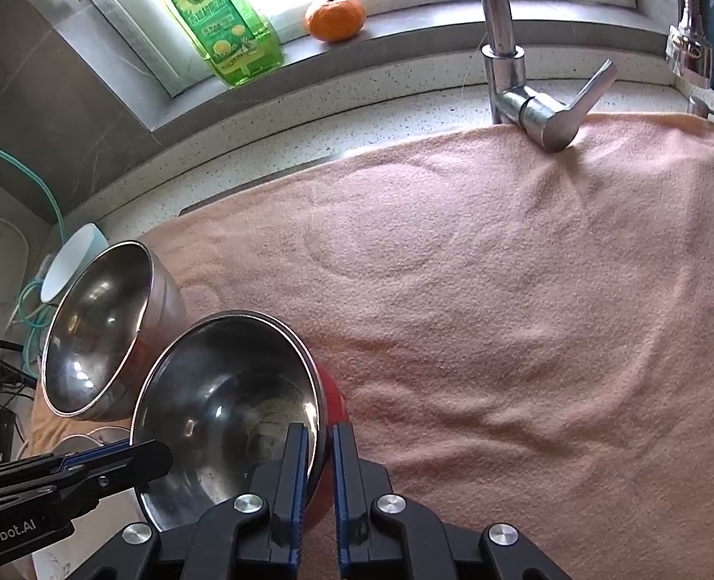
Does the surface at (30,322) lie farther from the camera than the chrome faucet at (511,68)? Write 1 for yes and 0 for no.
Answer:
1
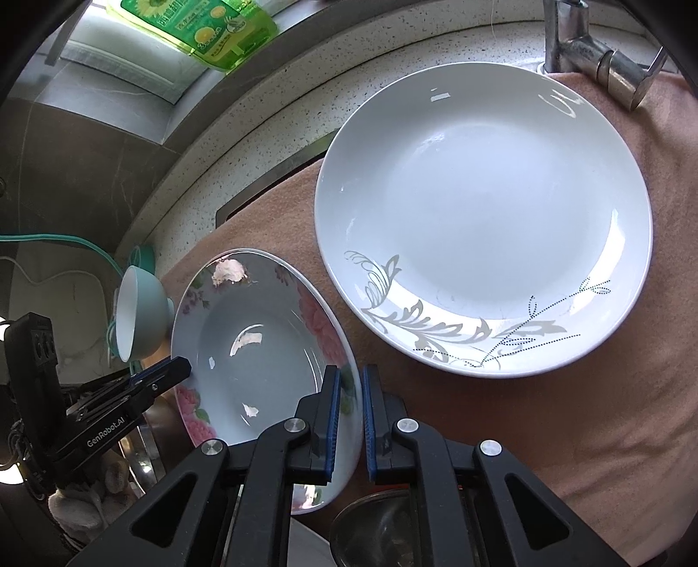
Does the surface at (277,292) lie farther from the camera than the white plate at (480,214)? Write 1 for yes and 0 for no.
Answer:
1
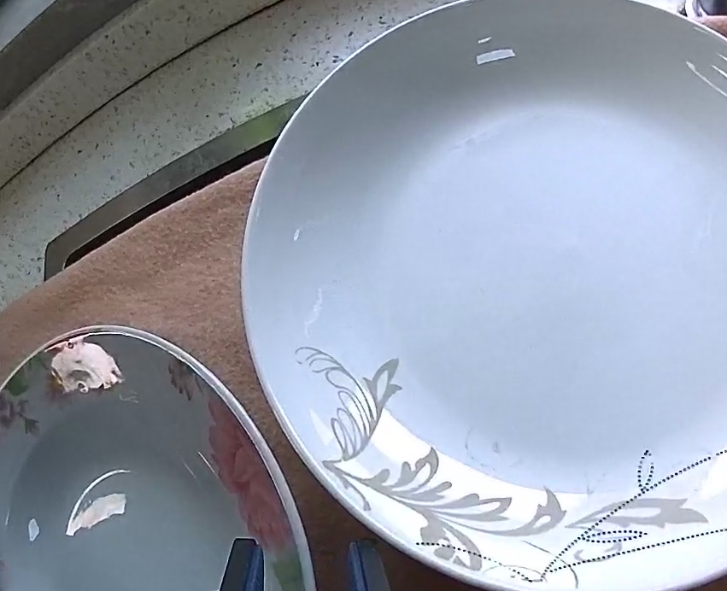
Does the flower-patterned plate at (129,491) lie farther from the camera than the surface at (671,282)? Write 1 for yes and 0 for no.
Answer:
1
